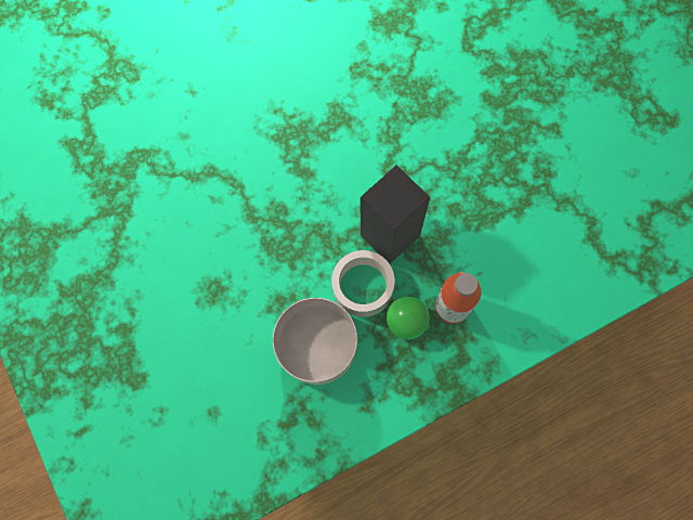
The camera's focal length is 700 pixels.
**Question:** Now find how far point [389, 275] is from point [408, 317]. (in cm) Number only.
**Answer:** 7.8

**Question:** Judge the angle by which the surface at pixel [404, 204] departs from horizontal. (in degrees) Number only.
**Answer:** 0

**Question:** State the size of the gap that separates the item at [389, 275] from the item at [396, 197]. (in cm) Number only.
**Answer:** 0.8

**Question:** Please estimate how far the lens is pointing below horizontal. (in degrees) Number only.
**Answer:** 75

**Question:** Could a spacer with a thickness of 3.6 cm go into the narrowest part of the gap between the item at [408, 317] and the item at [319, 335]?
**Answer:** Yes.

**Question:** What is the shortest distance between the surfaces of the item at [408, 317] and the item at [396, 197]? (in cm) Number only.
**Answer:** 6.5

